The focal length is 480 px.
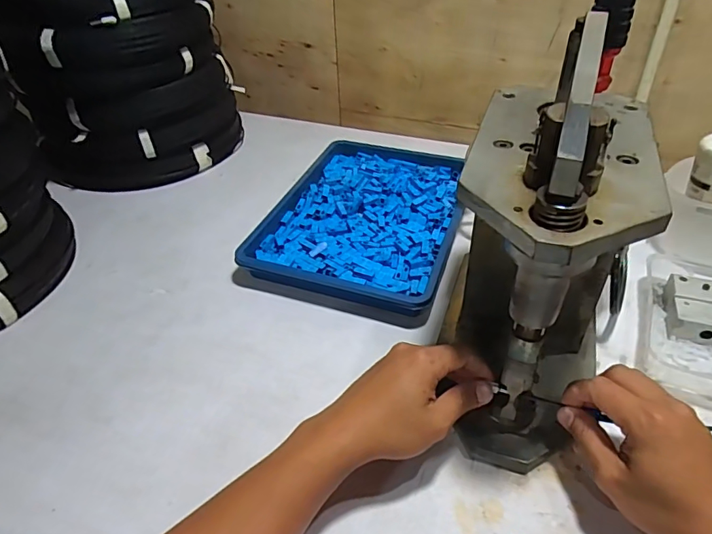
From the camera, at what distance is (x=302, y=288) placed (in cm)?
57.1

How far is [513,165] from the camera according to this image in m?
0.344

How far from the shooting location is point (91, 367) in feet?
1.587

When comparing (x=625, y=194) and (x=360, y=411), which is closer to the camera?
(x=625, y=194)

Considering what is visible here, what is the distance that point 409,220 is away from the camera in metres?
0.630

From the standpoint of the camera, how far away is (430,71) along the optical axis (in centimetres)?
87.9

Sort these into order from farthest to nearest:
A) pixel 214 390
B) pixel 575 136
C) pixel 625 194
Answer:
pixel 214 390, pixel 625 194, pixel 575 136

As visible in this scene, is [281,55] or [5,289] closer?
[5,289]

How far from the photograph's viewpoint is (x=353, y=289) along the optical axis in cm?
54.8

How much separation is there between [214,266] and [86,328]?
15.6cm

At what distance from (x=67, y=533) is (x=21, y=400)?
15.5 cm

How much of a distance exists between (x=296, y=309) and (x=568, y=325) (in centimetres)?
29.0

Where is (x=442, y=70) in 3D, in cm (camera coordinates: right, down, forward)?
(15.7, -35.8, 87.1)

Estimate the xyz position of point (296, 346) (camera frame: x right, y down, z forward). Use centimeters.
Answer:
(-6.2, 8.4, 51.1)

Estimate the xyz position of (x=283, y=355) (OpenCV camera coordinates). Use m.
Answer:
(-0.075, 0.092, 0.504)

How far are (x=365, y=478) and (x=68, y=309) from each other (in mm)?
380

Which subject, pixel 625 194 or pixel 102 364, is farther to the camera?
pixel 102 364

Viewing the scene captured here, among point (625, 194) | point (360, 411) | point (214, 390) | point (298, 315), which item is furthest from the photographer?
point (298, 315)

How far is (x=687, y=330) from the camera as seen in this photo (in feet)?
1.557

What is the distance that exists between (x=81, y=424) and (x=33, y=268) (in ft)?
0.680

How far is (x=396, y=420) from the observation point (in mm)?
349

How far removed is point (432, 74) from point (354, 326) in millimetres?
570

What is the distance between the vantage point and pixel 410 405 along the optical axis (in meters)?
0.353
